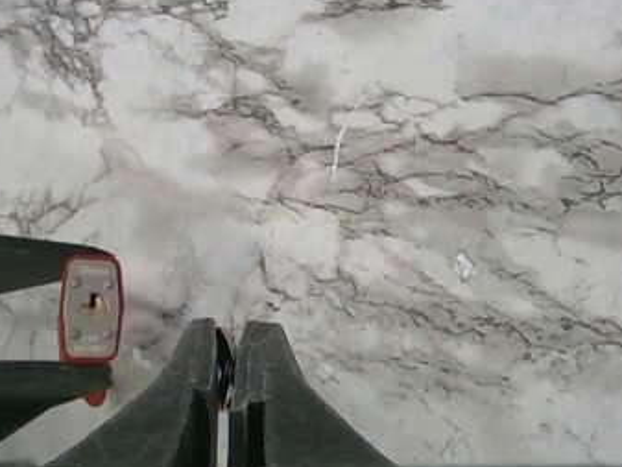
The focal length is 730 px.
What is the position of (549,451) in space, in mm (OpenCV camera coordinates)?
(78, 71, 241)

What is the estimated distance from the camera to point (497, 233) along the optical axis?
27.3cm

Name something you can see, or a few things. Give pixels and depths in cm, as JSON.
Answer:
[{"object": "keyhole", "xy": [93, 299], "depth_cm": 22.7}]

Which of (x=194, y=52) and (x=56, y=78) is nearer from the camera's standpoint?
(x=194, y=52)

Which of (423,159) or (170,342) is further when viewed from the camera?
(170,342)

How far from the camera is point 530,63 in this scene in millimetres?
288

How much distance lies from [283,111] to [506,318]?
0.474 ft

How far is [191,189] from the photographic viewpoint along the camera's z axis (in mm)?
356

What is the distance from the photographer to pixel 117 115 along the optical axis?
0.40 metres

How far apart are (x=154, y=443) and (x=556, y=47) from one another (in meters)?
0.25

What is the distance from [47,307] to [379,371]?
19.6cm

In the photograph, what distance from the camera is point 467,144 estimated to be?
29.0cm

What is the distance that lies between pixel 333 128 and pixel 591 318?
137mm

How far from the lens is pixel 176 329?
1.091ft

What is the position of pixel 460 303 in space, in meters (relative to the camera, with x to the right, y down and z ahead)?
(0.055, 0.026, 0.271)

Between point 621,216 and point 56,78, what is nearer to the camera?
point 621,216

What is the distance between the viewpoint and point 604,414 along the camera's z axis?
0.24m

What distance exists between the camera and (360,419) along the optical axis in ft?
0.91
